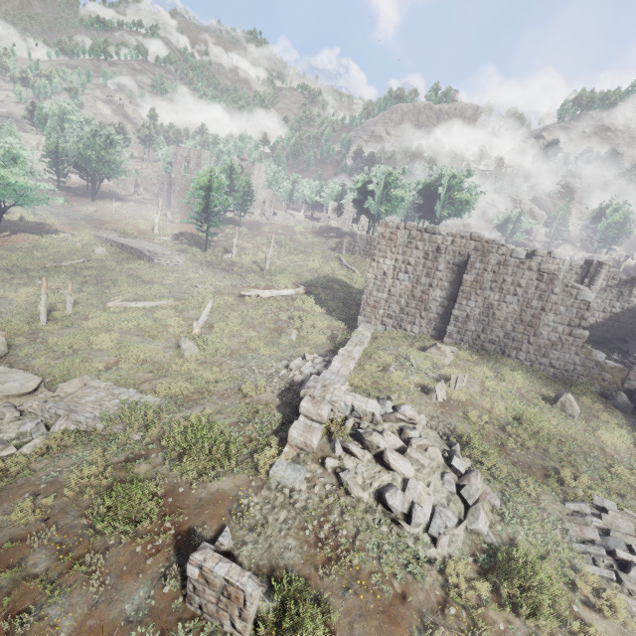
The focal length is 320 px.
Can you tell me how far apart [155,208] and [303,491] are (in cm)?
6539

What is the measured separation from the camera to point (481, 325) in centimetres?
1764

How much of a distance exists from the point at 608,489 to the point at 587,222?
90635 mm

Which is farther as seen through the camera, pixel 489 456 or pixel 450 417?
pixel 450 417

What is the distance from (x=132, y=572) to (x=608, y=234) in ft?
272

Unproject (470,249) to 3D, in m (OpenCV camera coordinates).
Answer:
(8.12, -3.63, 16.94)

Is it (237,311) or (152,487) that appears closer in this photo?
(152,487)

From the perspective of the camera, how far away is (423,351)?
16781 mm

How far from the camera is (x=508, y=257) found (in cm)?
1648

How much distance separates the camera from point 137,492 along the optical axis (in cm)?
698

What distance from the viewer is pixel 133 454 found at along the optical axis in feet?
27.8

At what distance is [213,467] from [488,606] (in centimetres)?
700

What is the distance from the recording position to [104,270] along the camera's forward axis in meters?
26.8

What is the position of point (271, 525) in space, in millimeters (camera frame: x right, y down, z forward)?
(-1059, 4747, 7285)

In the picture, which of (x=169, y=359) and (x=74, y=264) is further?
(x=74, y=264)

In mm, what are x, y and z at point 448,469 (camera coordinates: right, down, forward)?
(3708, 4300, 9023)

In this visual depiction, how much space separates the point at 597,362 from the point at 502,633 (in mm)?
15115

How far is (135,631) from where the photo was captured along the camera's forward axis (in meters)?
5.40

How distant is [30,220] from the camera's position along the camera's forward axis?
41.4 metres

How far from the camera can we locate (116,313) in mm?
18125

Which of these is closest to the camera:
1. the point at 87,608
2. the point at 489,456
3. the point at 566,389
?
the point at 87,608

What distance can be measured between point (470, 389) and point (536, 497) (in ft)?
15.3

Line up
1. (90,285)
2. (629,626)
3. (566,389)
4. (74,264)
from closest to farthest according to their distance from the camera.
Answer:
(629,626) → (566,389) → (90,285) → (74,264)
